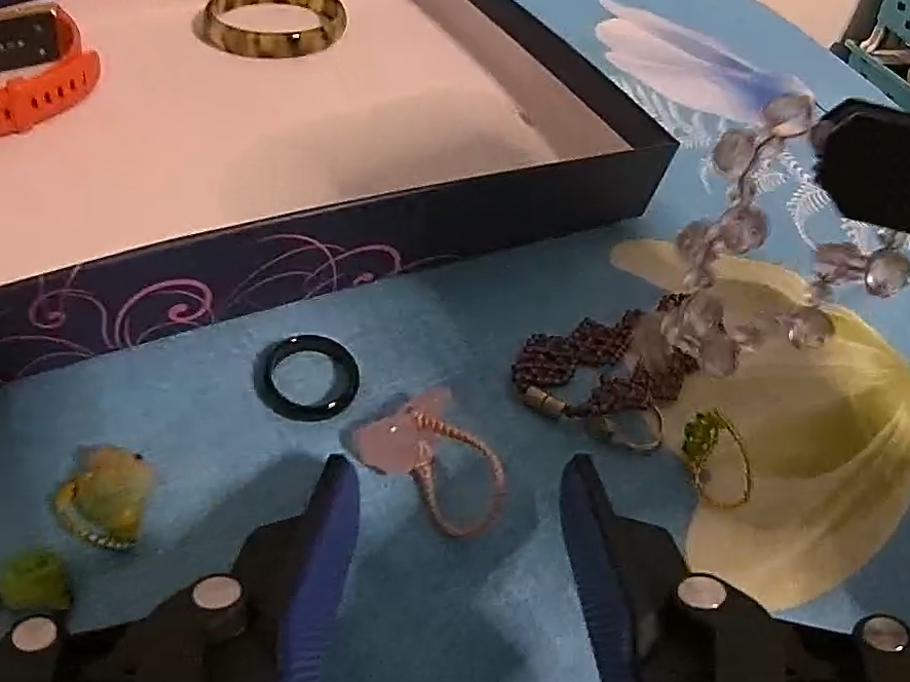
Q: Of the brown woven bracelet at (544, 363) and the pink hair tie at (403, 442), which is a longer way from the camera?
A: The brown woven bracelet.
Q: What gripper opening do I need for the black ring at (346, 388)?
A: 24 mm.
